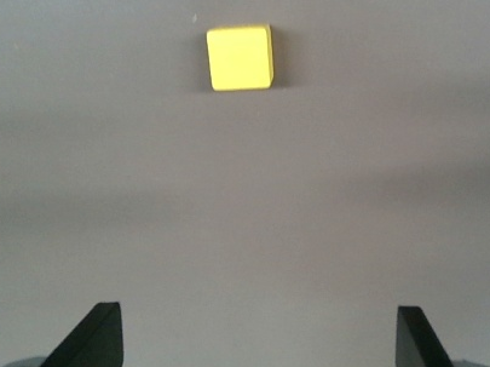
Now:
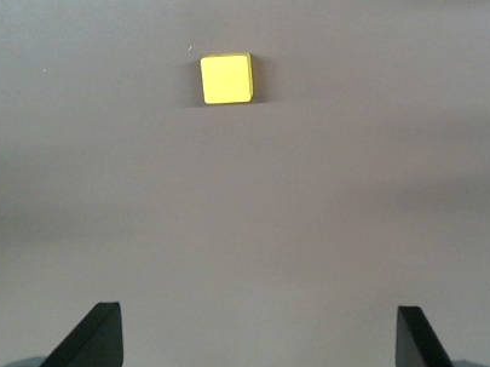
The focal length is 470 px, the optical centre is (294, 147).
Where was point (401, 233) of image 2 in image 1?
[451, 247]
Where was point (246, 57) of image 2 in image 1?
[264, 30]
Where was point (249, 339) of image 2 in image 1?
[267, 364]
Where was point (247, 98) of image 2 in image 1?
[266, 83]
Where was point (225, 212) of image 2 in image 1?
[239, 220]
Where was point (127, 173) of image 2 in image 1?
[121, 172]
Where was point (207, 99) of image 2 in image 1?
[215, 85]
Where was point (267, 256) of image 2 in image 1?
[289, 271]
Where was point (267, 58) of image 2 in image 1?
[292, 31]
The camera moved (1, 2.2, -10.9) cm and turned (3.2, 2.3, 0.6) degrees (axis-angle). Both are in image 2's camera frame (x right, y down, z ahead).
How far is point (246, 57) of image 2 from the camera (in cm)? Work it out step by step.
Same point in image 1: (264, 30)
Lens distortion: small
Without the rotation = (264, 30) rotated by (-3.2, -2.3, -0.6) degrees = (244, 58)
Parallax in x = 244 − 246 = -2 px, too small to triangulate
Estimated depth ≈ 49.5 cm
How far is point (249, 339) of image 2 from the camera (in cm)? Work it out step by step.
Same point in image 1: (267, 364)
Lens distortion: small
Without the rotation = (267, 364) rotated by (-3.2, -2.3, -0.6) degrees = (249, 398)
Parallax in y = 398 − 339 = 59 px
Pixels from centre = 398 − 147 = 251 px
Depth = (focal length × move down − pixels from centre × move ahead) ÷ parallax = (470 × 2.2 − 251 × (-10.9)) ÷ 59 = (1034 − (-2735.9)) ÷ 59 = 3769.9 ÷ 59 = 63.9 cm
